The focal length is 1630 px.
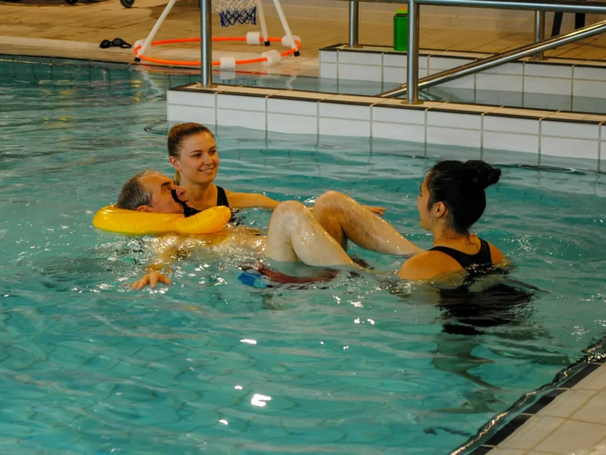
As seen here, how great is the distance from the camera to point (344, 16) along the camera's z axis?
897 inches

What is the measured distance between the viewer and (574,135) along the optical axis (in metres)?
11.2

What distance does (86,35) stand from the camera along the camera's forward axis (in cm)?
2058

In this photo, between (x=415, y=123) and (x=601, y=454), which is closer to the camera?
(x=601, y=454)

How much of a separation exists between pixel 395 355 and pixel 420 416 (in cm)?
83

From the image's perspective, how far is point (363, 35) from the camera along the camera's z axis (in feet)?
66.2

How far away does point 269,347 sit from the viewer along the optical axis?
644 cm

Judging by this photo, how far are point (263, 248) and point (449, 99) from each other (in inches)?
276

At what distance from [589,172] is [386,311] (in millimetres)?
4108

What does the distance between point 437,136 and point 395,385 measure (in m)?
6.21

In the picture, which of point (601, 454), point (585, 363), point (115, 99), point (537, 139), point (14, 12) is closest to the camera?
point (601, 454)

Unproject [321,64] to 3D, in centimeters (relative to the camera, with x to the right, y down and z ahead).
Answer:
(19, -165, 1649)

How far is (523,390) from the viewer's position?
18.8 ft

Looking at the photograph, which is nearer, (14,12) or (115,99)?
(115,99)

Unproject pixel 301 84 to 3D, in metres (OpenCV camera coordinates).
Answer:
(-0.02, -1.36, 15.56)

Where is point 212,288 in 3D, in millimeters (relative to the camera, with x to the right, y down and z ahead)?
(-422, 283, 7557)

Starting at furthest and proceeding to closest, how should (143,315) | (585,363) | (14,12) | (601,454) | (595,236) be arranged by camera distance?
(14,12), (595,236), (143,315), (585,363), (601,454)

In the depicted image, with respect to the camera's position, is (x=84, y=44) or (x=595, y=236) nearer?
(x=595, y=236)

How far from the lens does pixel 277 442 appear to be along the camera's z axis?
17.1ft

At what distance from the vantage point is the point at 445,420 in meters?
5.44

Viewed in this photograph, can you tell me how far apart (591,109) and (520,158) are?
232 centimetres

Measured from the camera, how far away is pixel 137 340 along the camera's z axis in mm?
6623

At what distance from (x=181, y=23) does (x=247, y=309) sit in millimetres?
15530
